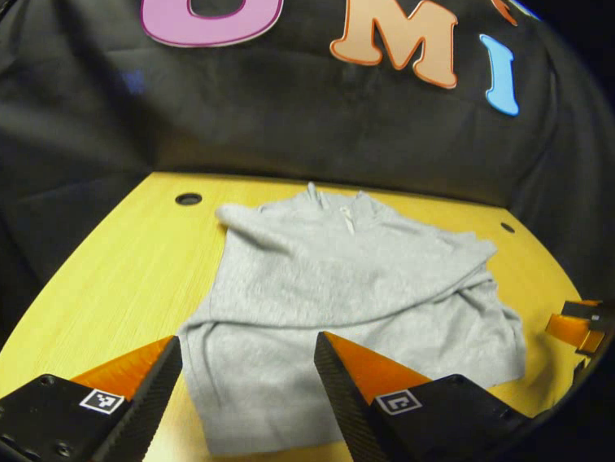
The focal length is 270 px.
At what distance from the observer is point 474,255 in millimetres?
384

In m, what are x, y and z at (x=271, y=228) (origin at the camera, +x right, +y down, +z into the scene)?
(-0.044, -0.003, 0.318)

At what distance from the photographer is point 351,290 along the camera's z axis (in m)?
0.280

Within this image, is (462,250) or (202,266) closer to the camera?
(202,266)

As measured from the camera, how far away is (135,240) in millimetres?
340

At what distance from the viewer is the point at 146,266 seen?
11.85 inches

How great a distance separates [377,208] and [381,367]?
40.5 centimetres

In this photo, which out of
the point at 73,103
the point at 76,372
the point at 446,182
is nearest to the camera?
the point at 76,372

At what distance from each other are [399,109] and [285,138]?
0.271 m

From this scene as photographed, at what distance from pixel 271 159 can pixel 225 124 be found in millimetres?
136

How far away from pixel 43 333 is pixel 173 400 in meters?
0.188

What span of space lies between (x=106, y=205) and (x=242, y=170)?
35.7 centimetres

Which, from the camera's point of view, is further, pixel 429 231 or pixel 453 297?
pixel 429 231

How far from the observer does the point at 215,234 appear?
387 millimetres

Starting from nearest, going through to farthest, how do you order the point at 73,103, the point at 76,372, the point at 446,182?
1. the point at 76,372
2. the point at 73,103
3. the point at 446,182

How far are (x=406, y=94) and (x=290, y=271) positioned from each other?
1.616 feet

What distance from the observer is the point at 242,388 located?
187 millimetres

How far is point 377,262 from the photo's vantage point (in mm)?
332

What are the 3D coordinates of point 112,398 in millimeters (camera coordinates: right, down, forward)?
(-61, 67, 52)

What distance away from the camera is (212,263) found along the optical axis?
331mm

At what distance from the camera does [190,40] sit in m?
0.335

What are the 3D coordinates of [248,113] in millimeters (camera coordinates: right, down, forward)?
(-112, -277, 481)

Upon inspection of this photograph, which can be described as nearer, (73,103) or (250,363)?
(250,363)
